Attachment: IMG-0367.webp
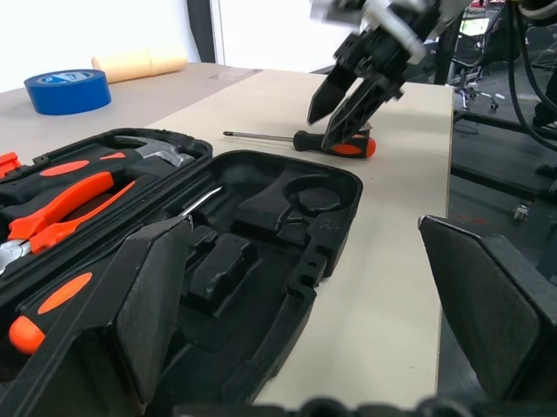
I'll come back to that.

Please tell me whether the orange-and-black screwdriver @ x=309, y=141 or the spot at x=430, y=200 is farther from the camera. The orange-and-black screwdriver @ x=309, y=141
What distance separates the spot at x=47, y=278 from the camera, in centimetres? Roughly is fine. Approximately 18 centimetres
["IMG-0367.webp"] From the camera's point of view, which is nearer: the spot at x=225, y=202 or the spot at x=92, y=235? The spot at x=92, y=235
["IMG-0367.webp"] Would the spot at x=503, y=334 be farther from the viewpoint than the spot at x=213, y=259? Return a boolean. False
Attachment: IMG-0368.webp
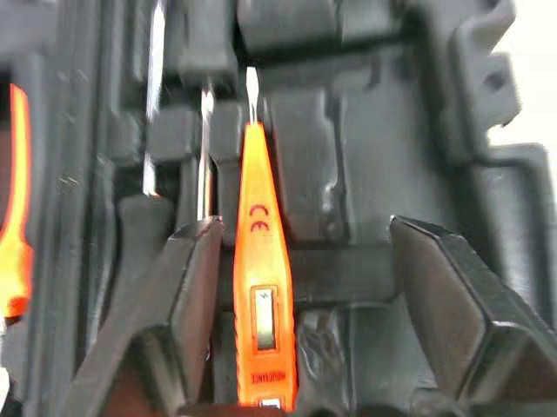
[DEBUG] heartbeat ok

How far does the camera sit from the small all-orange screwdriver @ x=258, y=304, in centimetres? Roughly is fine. Approximately 10 centimetres
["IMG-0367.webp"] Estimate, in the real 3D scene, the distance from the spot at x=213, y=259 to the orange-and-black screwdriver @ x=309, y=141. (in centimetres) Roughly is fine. Approximately 21 centimetres
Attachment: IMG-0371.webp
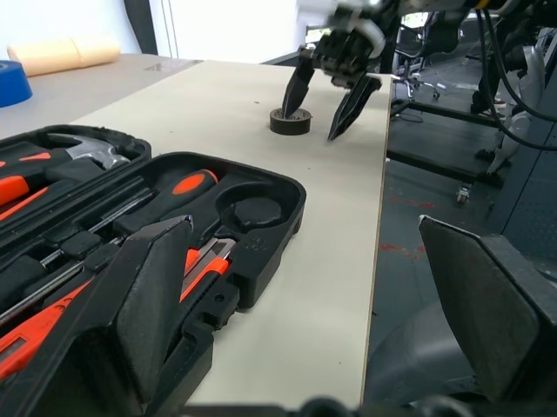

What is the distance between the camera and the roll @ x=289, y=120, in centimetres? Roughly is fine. Approximately 38 centimetres
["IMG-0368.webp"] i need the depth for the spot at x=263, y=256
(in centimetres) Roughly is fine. Approximately 10 centimetres
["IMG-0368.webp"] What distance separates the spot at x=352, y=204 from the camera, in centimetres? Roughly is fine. Approximately 11 centimetres
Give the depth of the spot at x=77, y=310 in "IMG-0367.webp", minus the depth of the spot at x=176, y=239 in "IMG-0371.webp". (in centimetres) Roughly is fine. -3 centimetres
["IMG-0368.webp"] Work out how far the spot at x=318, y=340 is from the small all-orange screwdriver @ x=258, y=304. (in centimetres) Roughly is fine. Approximately 2 centimetres
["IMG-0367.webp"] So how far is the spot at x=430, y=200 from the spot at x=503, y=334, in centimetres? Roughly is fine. Approximately 25 centimetres
